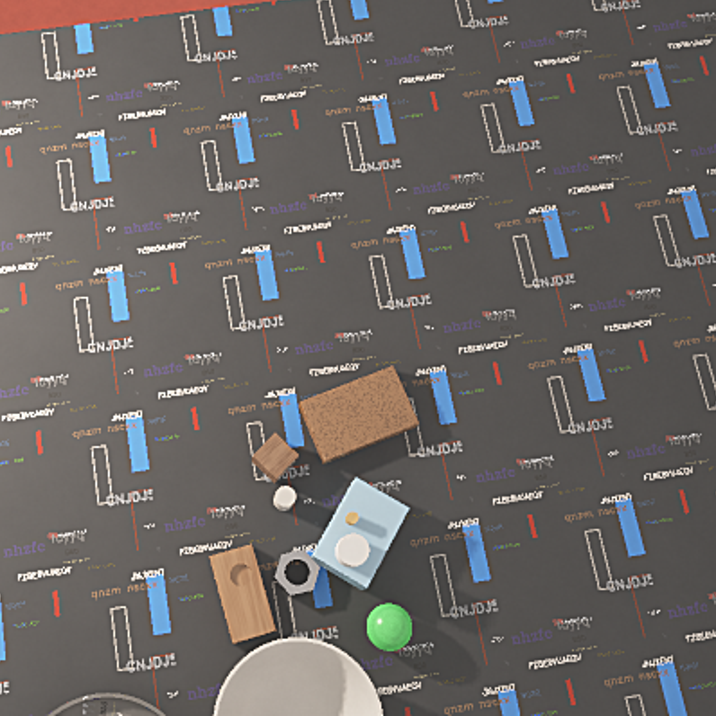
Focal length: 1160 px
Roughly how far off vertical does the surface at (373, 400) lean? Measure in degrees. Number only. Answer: 90
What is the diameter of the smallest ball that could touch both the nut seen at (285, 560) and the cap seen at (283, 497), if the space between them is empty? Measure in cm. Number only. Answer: 4.2
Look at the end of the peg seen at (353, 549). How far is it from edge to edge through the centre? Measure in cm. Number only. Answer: 2.9
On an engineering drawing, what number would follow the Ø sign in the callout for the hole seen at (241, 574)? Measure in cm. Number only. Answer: 2.1
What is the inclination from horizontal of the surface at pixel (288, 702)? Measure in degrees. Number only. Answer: 0
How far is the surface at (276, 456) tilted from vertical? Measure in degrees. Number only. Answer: 90
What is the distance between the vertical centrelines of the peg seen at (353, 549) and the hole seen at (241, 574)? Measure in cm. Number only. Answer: 10.5
